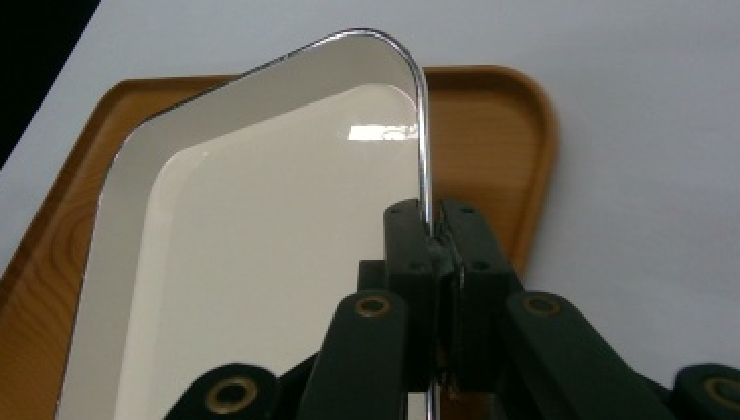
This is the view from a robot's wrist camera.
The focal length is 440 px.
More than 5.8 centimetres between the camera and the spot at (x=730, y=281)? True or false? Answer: True
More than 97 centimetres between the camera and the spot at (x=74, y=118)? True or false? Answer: False
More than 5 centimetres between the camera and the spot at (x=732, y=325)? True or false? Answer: True
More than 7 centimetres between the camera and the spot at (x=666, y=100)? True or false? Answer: True
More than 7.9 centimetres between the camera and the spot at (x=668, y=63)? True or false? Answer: True
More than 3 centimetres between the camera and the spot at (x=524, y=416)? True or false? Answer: True
